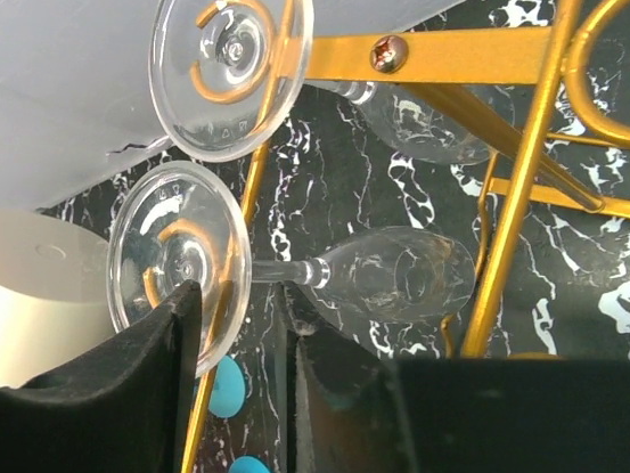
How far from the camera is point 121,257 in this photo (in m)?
0.17

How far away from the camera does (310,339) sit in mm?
96

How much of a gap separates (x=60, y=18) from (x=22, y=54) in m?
0.08

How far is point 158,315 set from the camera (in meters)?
0.11

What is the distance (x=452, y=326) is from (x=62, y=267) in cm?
45.6

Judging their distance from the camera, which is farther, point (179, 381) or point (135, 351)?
point (179, 381)

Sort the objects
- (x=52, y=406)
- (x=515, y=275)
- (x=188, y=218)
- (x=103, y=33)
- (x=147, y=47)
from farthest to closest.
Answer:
(x=147, y=47)
(x=103, y=33)
(x=515, y=275)
(x=188, y=218)
(x=52, y=406)

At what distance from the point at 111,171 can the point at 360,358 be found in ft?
2.47

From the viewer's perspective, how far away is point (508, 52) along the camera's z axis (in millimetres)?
108

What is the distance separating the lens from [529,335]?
1.356ft

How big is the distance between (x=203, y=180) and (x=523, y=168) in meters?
0.09

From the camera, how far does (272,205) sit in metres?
0.57

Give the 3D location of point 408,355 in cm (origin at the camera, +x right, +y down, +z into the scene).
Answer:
(8.4, 10.9, 46.7)

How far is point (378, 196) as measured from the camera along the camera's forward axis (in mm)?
498

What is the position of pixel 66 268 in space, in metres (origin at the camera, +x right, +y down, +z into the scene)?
(-0.312, 0.040, 0.590)

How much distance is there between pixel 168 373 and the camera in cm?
9.2

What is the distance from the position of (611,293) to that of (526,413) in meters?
0.41

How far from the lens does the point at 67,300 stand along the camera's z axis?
0.53 meters

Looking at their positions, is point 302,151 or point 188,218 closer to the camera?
point 188,218

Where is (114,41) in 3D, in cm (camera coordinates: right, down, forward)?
(-19.9, -19.4, 46.9)

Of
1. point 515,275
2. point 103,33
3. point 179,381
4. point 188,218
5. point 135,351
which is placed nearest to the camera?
point 135,351

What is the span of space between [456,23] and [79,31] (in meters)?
0.35

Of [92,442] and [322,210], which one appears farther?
[322,210]
